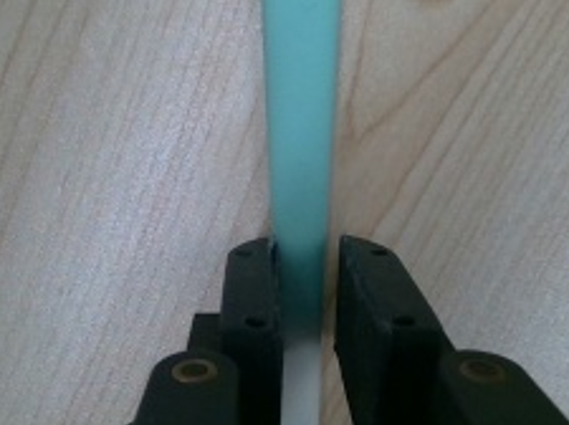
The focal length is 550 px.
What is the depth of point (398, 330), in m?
0.071
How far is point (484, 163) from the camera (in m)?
0.105
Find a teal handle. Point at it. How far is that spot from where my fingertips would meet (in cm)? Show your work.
Where the fingertips would meet: at (297, 289), depth ≈ 11.4 cm
Teal handle: at (307, 122), depth ≈ 8.6 cm
Ahead = object depth - fingertip depth = 8.6 - 11.4 = -2.8 cm
Right of the fingertips ≈ -0.1 cm
Down from the fingertips ≈ -2.8 cm
Distance = √(ahead² + right² + down²) = √((-2.8)² + (-0.1)² + (-2.8)²) = 4.0 cm
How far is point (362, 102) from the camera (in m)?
0.104
